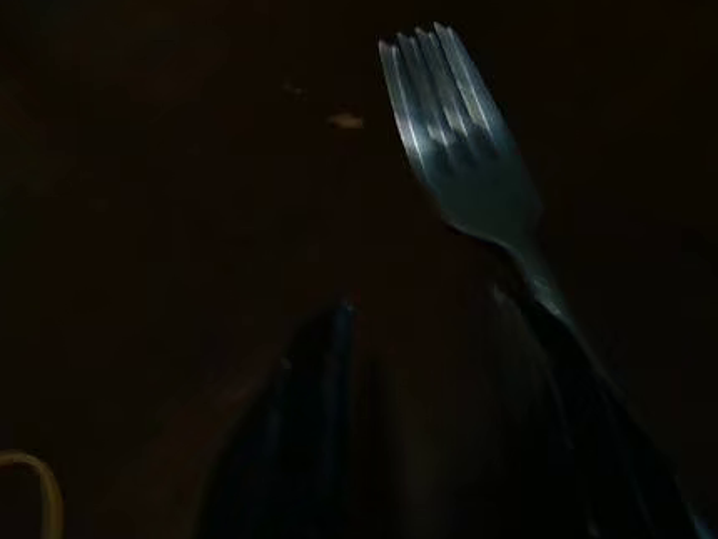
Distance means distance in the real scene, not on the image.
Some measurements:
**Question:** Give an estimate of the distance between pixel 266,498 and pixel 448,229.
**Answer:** ~2.9 in

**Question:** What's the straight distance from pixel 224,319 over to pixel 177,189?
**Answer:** ~1.6 in

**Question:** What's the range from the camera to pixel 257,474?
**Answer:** ~3.0 in

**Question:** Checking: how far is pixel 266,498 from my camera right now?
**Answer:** ~2.9 in

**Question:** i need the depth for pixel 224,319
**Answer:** ~5.7 in

